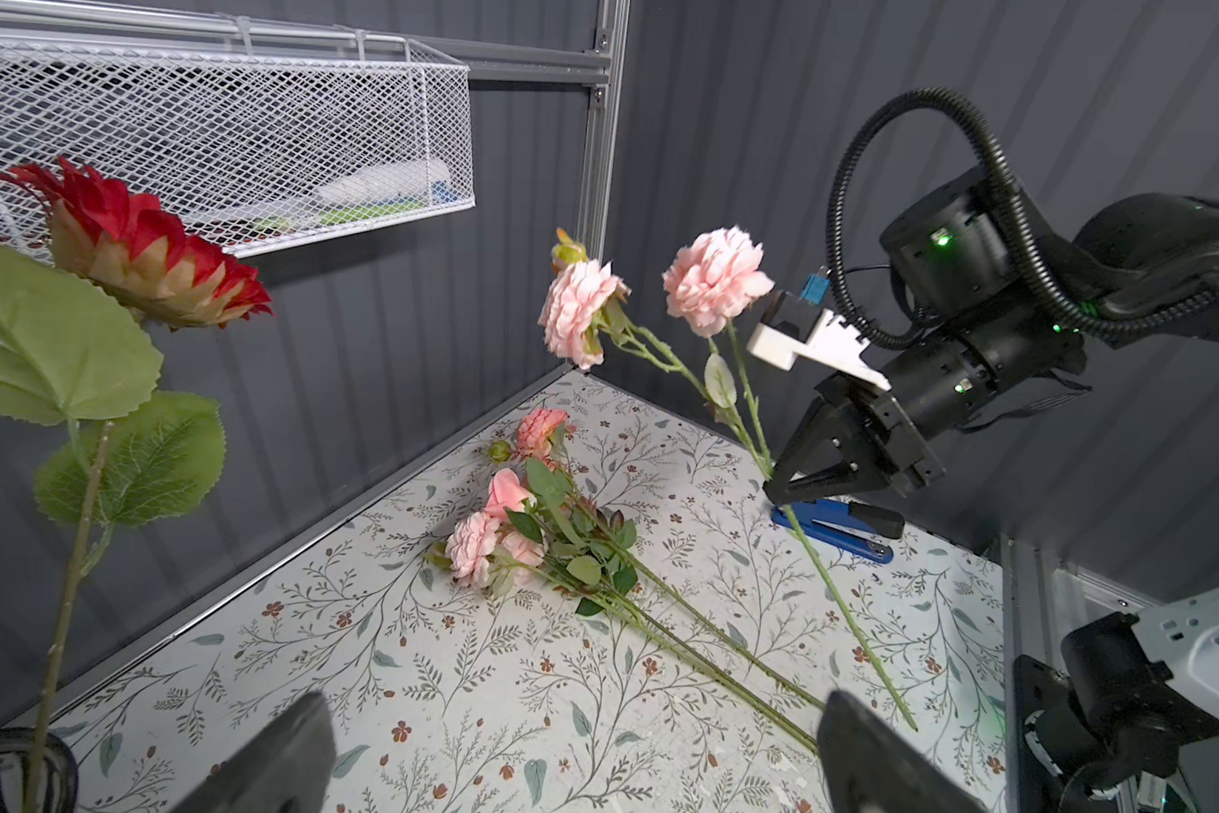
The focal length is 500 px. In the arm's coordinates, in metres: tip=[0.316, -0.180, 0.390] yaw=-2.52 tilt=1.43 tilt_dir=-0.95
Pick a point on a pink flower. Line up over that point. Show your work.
Pink flower: pixel (716, 280)
Going straight down, the gripper lands: below the image
Gap right in the image ~ 0.099 m
Gap up in the image ~ 0.289 m
Image right, in the arm's axes = (cos(yaw), sin(yaw)) = (cos(-2.52), sin(-2.52)) = (-0.813, -0.582)
Image up, in the arm's axes = (-sin(yaw), cos(yaw)) = (0.582, -0.813)
Move = gap right * image right + gap up * image up = 0.099 * (-0.813, -0.582) + 0.289 * (0.582, -0.813) = (0.088, -0.293) m
Goal = tip + move = (0.316, -0.180) + (0.088, -0.293) = (0.404, -0.473) m
Length of the move = sqrt(0.088**2 + (-0.293)**2) = 0.306 m
Lined up to begin with (within 0.02 m)? 0.306 >= 0.02, so no
